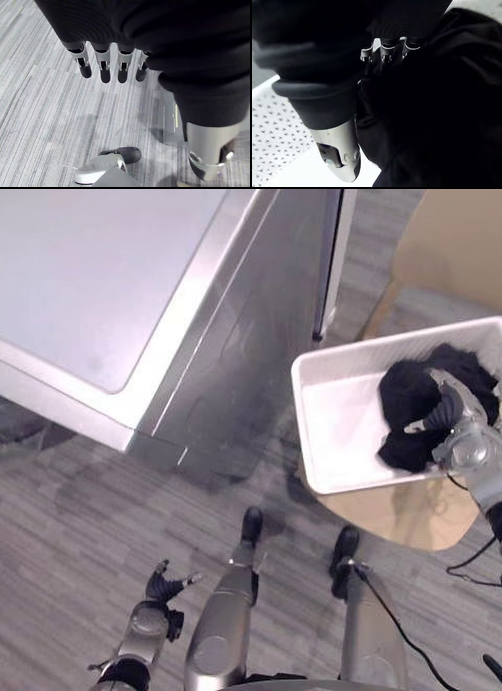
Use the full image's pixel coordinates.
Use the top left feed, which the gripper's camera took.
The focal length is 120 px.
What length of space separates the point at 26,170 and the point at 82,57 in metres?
0.61

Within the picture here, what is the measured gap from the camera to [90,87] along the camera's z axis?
641mm

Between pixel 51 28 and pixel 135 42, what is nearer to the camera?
pixel 135 42

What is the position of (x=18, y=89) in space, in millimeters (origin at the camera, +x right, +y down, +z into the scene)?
(-568, -40, 607)

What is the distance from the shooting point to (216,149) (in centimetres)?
9.4

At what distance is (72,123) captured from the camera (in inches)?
22.02

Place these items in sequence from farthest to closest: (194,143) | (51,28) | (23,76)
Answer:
(51,28)
(23,76)
(194,143)

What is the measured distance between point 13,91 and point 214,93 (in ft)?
2.72

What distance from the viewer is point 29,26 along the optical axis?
0.79 metres

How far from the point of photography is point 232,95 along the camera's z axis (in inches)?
2.61

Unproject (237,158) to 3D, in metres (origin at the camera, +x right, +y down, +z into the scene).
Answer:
(0.501, 0.282, 0.540)

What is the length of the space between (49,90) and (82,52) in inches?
24.36

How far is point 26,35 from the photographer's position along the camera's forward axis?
0.75m

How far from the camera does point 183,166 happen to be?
52.1cm

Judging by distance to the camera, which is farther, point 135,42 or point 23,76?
point 23,76

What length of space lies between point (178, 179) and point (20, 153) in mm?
677

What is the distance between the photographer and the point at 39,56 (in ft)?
2.29
